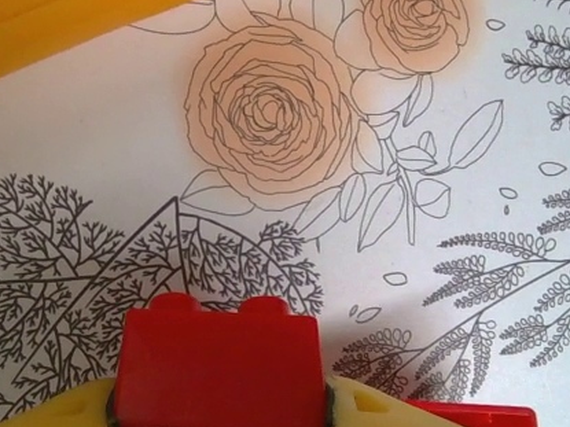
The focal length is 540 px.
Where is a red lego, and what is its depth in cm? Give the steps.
Location: (220, 391)
Edge pixels: (116, 386), (324, 391)
Apparent span = sqrt((324 - 116)^2 + (391 - 386)^2) = 208 px
Physical span ≈ 3.1 cm
Depth = focal length * physical span / apparent span = 540 * 3.1 / 208 = 8.0 cm
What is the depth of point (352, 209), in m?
0.119
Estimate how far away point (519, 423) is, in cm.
9.1
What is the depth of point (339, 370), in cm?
11.7
